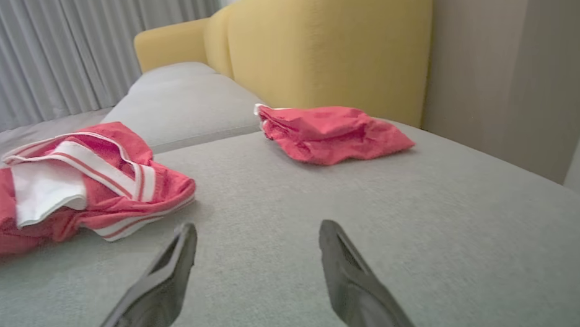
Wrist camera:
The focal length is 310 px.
[request] Estimate the distance from the camera to point (380, 13). Round it. Write numbers in words.
[reply] seventy centimetres
[request] Compute the depth of point (39, 69) in camera coordinates. Round it. Write numbers in words.
[reply] three hundred eleven centimetres
[request] The grey curtain @ (61, 39): how much farther than point (499, 47)? Round it. Write numbers in words.
[reply] two hundred forty-six centimetres
